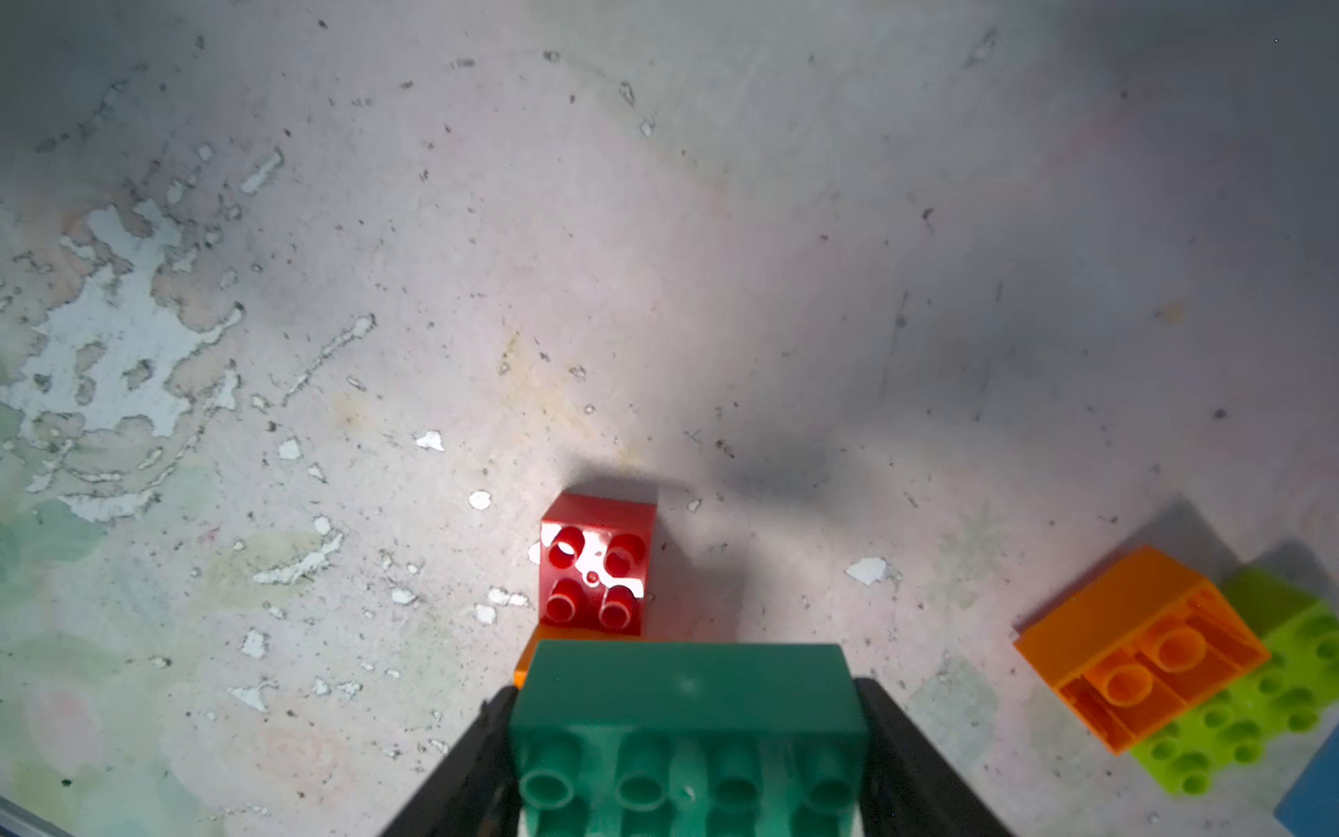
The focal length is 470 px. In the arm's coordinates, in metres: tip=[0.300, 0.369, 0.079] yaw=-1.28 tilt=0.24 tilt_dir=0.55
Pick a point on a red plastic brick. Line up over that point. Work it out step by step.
Red plastic brick: at (593, 530)
Spot straight below the gripper: (678, 699)
Offset right in the picture ≈ -0.026 m
Offset up in the picture ≈ 0.015 m
Picture right, in the arm's axes = (cos(yaw), sin(yaw)) = (cos(-1.28), sin(-1.28)) = (0.287, -0.958)
Picture up, in the arm's axes = (-sin(yaw), cos(yaw)) = (0.958, 0.287)
Move = offset right · picture right + offset up · picture up = -0.026 · (0.287, -0.958) + 0.015 · (0.958, 0.287) = (0.007, 0.029) m
Goal = tip + move = (0.300, 0.369) + (0.007, 0.029) = (0.307, 0.398) m
Length of the move = √(0.007² + 0.029²) = 0.030 m
Already lined up (within 0.02 m)? 0.030 ≥ 0.02, so no
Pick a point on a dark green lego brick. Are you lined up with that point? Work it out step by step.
Dark green lego brick: at (667, 739)
Spot straight below the gripper: (678, 699)
Offset right in the picture ≈ -0.001 m
Offset up in the picture ≈ 0.008 m, after correcting for the viewing angle (in raw pixels, the point is below the landing spot)
Picture right, in the arm's axes = (cos(yaw), sin(yaw)) = (cos(-1.28), sin(-1.28)) = (0.287, -0.958)
Picture up, in the arm's axes = (-sin(yaw), cos(yaw)) = (0.958, 0.287)
Move = offset right · picture right + offset up · picture up = -0.001 · (0.287, -0.958) + 0.008 · (0.958, 0.287) = (0.007, 0.003) m
Goal = tip + move = (0.300, 0.369) + (0.007, 0.003) = (0.307, 0.372) m
Length of the move = √(0.007² + 0.003²) = 0.008 m
Lined up (within 0.02 m)? 0.008 < 0.02, so yes
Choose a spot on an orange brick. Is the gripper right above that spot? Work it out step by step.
Orange brick: at (1146, 643)
Spot straight below the gripper: (678, 699)
Offset right in the picture ≈ 0.129 m
Offset up in the picture ≈ -0.012 m, after correcting for the viewing angle (in raw pixels, the point is above the landing spot)
Picture right, in the arm's axes = (cos(yaw), sin(yaw)) = (cos(-1.28), sin(-1.28)) = (0.287, -0.958)
Picture up, in the arm's axes = (-sin(yaw), cos(yaw)) = (0.958, 0.287)
Move = offset right · picture right + offset up · picture up = 0.129 · (0.287, -0.958) + (-0.012) · (0.958, 0.287) = (0.026, -0.127) m
Goal = tip + move = (0.300, 0.369) + (0.026, -0.127) = (0.326, 0.242) m
Length of the move = √(0.026² + (-0.127)²) = 0.130 m
Lined up (within 0.02 m)? 0.130 ≥ 0.02, so no
